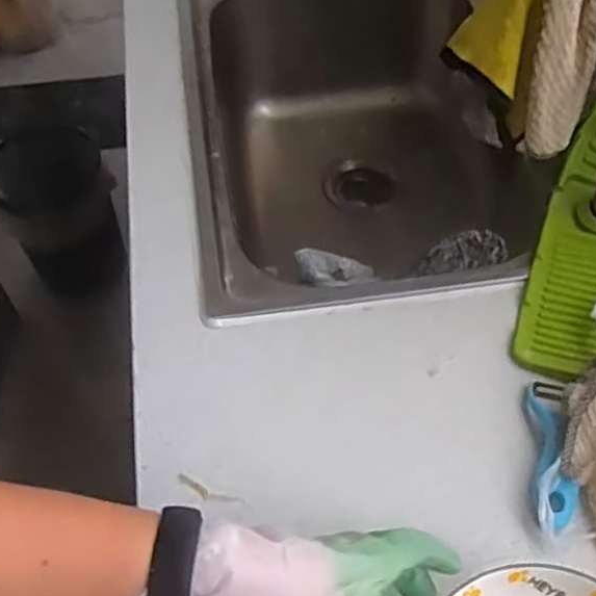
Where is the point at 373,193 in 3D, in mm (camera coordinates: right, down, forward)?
(108, -140, 1052)

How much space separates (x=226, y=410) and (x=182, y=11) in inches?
22.80

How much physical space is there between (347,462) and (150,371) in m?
0.185

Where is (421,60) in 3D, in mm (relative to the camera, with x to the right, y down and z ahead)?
(176, -326, 1071)

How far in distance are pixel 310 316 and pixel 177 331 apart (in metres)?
0.116

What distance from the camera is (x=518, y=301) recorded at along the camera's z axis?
2.170 feet

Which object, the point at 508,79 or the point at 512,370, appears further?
the point at 512,370

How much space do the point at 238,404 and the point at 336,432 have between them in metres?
0.085

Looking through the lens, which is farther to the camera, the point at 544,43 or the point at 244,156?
the point at 244,156

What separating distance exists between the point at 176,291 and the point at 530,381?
320 millimetres

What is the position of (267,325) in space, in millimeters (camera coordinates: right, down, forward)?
(-25, 26, 663)

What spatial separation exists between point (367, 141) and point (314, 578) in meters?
0.788

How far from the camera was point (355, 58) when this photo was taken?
107.3 cm

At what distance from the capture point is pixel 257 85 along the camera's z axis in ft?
3.559

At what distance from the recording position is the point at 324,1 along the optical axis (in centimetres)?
101.7

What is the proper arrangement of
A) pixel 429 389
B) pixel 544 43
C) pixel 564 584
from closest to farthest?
pixel 564 584 < pixel 544 43 < pixel 429 389

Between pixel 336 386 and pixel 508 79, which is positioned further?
pixel 336 386

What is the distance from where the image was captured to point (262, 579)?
0.370 m

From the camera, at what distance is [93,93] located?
2.127 meters

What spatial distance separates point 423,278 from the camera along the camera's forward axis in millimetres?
694

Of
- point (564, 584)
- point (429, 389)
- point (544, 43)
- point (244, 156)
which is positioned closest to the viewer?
point (564, 584)

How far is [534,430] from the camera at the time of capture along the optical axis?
0.581 metres

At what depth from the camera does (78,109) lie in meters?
2.128
